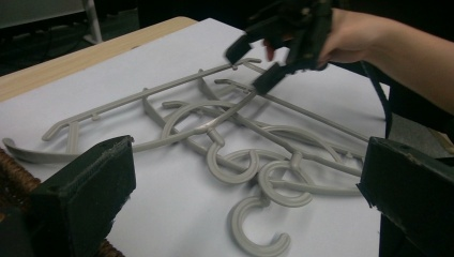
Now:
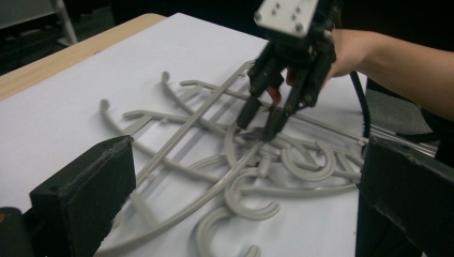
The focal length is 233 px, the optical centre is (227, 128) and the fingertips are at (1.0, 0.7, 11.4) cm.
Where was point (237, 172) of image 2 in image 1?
[270, 163]
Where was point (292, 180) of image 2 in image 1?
[321, 178]
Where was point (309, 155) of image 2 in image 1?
[337, 156]
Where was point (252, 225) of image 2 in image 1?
[282, 215]
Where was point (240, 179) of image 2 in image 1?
[273, 170]
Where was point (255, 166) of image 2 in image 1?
[287, 160]
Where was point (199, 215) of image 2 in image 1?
[234, 202]
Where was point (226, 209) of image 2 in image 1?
[258, 198]
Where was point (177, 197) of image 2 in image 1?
[215, 183]
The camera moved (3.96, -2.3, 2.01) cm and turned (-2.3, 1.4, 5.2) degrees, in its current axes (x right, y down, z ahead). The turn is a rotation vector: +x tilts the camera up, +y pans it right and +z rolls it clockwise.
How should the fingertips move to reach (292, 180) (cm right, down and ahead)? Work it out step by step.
Match in image 1: (321, 178)
Lens distortion: small
With the camera's turn undone = (321, 178) rotated by (2.3, -1.4, -5.2) degrees = (317, 160)
Parallax in x = 317 - 292 = 25 px
Pixels from centre = 317 - 227 = 90 px
Depth = (focal length · move right - pixels from centre · move ahead) / parallax = (233 · 3.96 - 90 · 2.01) / 25 = (922.68 - 180.9) / 25 = 741.78 / 25 = 29.7 cm
Right of the camera = (x - centre x) · depth / focal length = (292 - 227) · 29.7 / 233 = 8.3 cm
Down from the camera = (y - centre y) · depth / focal length = (180 - 128) · 29.7 / 233 = 6.6 cm
Offset = (right, down, depth) - fingertips = (8.3, 6.6, 29.7) - (1.0, 0.7, 11.4) = (7.3, 5.9, 18.3) cm
If I closed now, would that point be between the fingertips? no
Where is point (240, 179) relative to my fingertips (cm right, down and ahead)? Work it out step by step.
Match in image 1: (273, 170)
Lens distortion: small
With the camera's turn undone = (273, 170) rotated by (2.3, -1.4, -5.2) degrees = (270, 156)
Parallax in x = 270 - 240 = 30 px
Pixels from centre = 270 - 227 = 43 px
Depth = (focal length · move right - pixels from centre · move ahead) / parallax = (233 · 3.96 - 43 · 2.01) / 30 = (922.68 - 86.43) / 30 = 836.25 / 30 = 27.9 cm
Right of the camera = (x - centre x) · depth / focal length = (240 - 227) · 27.9 / 233 = 1.6 cm
Down from the camera = (y - centre y) · depth / focal length = (179 - 128) · 27.9 / 233 = 6.1 cm
Offset = (right, down, depth) - fingertips = (1.6, 6.1, 27.9) - (1.0, 0.7, 11.4) = (0.6, 5.4, 16.5) cm
If I closed now, would that point be between the fingertips? no
